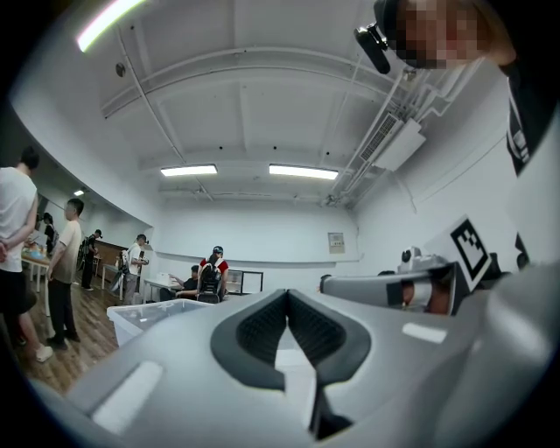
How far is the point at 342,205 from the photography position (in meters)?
3.525

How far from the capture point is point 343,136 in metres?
1.954

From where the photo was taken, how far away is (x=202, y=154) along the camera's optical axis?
2248 mm

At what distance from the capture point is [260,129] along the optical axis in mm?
1917

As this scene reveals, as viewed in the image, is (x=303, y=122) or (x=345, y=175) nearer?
(x=303, y=122)

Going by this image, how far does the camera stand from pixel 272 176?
2858mm

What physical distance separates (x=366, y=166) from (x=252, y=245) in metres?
2.965

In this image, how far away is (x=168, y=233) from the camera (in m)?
2.956

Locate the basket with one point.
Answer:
(140, 320)

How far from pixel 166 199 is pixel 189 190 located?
120.0 cm

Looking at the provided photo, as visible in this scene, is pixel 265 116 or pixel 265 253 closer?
pixel 265 116

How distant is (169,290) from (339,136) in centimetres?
405.6

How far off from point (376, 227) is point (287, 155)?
8.057ft

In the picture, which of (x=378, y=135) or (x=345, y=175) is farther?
(x=345, y=175)

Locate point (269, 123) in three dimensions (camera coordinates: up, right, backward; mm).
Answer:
(1617, -213, -1837)

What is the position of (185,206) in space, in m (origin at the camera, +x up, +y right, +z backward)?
(0.465, -2.709, -3.226)

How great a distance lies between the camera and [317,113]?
1647 millimetres

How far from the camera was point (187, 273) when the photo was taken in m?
2.745
